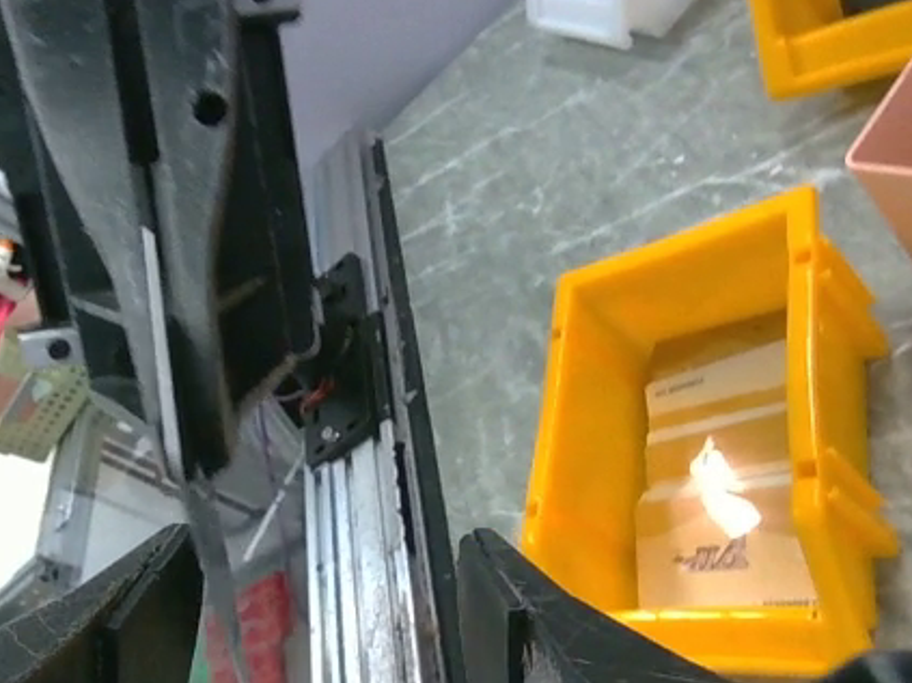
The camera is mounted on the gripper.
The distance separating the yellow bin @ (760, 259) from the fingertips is 28 cm.
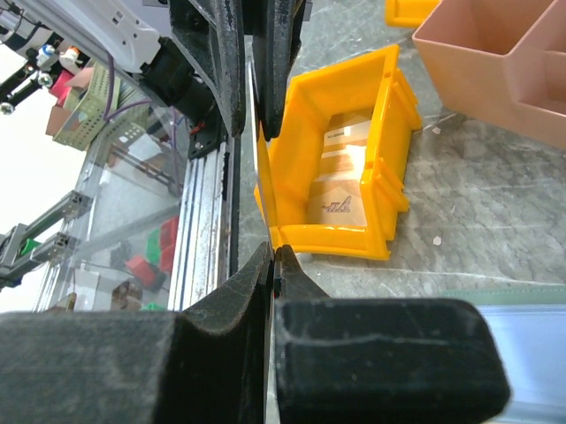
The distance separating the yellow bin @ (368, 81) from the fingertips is 24 cm.
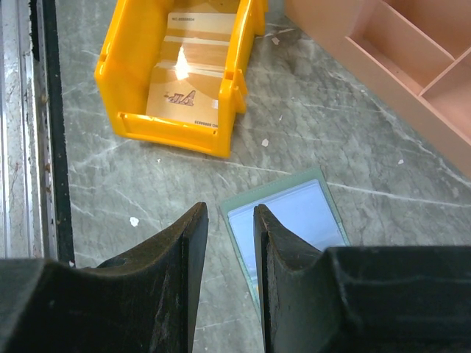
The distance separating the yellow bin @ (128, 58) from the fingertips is 20 cm.
